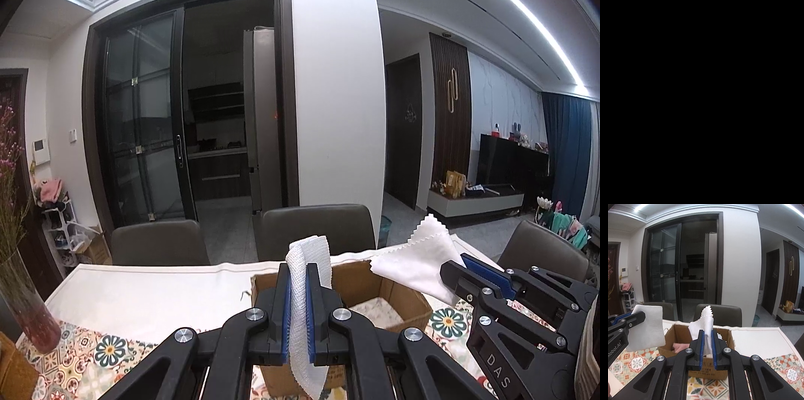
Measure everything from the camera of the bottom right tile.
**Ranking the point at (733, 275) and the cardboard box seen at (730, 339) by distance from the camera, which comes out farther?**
the point at (733, 275)

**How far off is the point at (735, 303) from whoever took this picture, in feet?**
roughly 4.6 ft

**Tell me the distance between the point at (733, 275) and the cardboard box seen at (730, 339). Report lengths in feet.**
roughly 3.8 ft

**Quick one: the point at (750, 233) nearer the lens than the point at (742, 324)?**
yes

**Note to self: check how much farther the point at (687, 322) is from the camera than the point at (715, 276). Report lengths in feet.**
roughly 2.0 ft

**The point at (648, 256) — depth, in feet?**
roughly 4.8 ft

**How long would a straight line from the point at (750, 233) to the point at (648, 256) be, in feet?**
roughly 6.1 ft

